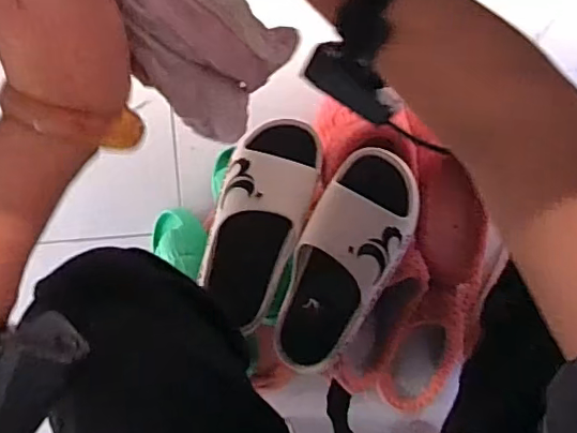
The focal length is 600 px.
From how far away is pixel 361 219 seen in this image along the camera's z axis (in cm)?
61.1

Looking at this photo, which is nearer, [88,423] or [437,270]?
[88,423]

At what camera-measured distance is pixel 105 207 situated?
31.96 inches

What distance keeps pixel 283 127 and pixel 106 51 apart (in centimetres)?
46.8

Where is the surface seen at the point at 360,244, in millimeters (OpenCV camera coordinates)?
(72, 28, 601)

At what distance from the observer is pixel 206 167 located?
2.676ft

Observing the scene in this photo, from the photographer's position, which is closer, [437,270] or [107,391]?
[107,391]

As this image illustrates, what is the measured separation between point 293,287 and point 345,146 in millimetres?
170

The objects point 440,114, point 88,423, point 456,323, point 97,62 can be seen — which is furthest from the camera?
point 456,323

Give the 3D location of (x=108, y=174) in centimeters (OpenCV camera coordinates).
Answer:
(-23.7, -5.6, 80.4)

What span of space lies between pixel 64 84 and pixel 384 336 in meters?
0.561

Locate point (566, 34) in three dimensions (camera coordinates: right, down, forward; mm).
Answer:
(406, -264, 862)

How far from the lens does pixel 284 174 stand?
2.162 ft

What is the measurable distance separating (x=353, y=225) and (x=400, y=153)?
0.106 m

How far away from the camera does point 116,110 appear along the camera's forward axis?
26.0 cm

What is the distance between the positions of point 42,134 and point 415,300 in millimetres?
535

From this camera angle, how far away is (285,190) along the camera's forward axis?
650 mm

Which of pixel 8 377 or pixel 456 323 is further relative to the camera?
pixel 456 323

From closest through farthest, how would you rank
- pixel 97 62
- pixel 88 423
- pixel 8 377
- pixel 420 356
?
pixel 97 62 < pixel 8 377 < pixel 88 423 < pixel 420 356

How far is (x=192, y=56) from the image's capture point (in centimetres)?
27.4

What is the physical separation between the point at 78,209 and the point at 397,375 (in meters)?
0.478

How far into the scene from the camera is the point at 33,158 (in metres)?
0.258

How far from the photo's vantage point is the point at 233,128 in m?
0.387
